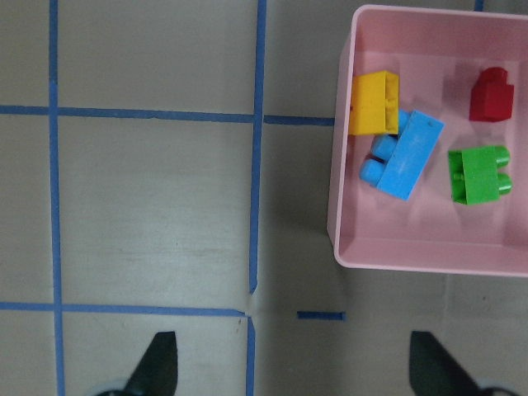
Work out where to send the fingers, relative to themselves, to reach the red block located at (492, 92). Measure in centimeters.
23.2 to the right, 14.4 up, 27.6 forward

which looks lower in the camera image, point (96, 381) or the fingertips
point (96, 381)

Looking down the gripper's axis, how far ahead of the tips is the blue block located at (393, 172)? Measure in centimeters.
27.7

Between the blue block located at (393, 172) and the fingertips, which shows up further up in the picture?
the blue block located at (393, 172)

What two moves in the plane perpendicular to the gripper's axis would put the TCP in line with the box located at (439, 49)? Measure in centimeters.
18.0 to the right, 19.4 up

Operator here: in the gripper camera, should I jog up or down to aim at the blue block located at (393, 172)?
up

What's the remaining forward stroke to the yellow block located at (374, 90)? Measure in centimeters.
27.9

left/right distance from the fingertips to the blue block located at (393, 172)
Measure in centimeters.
12.7 to the right

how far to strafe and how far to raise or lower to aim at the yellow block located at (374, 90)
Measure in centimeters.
10.5 to the right, 14.7 up

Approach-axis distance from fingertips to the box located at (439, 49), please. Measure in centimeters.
29.6

